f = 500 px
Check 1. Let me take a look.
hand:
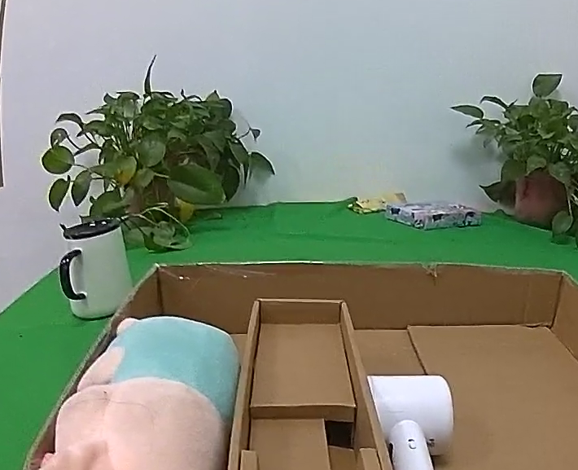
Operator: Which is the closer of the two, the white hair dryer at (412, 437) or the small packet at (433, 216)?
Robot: The white hair dryer, by the look of it.
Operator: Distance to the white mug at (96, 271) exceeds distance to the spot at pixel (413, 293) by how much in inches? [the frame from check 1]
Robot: 3in farther.
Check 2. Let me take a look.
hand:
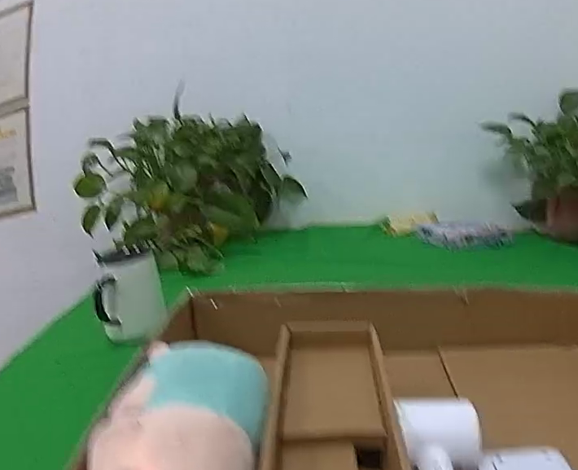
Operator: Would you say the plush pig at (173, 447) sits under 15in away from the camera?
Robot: Yes
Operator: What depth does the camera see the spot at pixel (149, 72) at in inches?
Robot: 49in or so.
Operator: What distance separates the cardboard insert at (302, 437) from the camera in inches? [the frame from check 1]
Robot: Maybe 11in.
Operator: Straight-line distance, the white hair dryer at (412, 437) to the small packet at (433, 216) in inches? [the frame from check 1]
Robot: Estimated: 31in.
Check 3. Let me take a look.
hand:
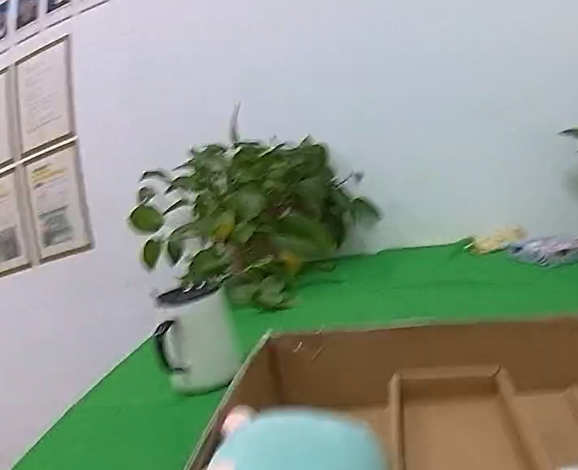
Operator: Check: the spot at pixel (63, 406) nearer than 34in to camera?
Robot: No
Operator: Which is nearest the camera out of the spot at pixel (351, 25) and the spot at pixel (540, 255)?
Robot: The spot at pixel (540, 255) sits closer.
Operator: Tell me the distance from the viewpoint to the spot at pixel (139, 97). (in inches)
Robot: It's roughly 50in from the lens.
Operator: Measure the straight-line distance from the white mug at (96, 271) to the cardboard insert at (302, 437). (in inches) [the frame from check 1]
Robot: Around 16in, point to point.
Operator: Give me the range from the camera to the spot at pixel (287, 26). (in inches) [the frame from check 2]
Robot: 47in or so.
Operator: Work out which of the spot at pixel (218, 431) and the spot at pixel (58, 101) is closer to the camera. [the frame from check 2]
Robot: The spot at pixel (218, 431) is closer.
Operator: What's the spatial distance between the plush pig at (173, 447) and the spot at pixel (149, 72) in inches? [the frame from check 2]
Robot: My estimate is 47in.
